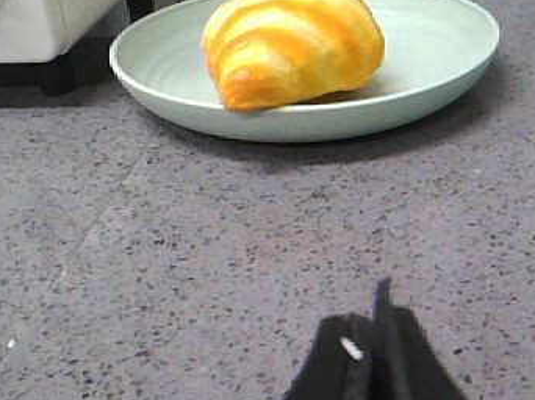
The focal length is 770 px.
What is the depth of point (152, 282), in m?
0.26
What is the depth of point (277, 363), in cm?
22.3
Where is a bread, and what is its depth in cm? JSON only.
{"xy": [290, 39], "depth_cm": 31.5}
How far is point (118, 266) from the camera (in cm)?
26.9
